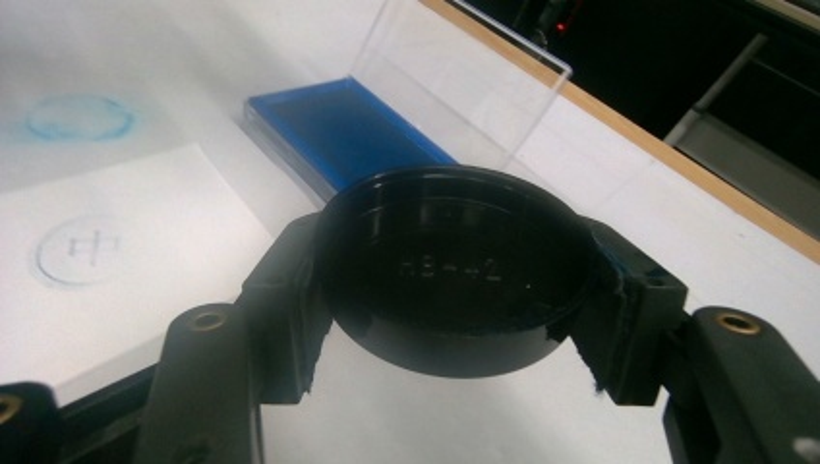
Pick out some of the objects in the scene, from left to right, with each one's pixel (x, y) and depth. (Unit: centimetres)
1. blue ink pad: [62, 116]; 23.0 cm
2. white paper sheet: [95, 267]; 17.7 cm
3. blue ink pad: [335, 136]; 25.9 cm

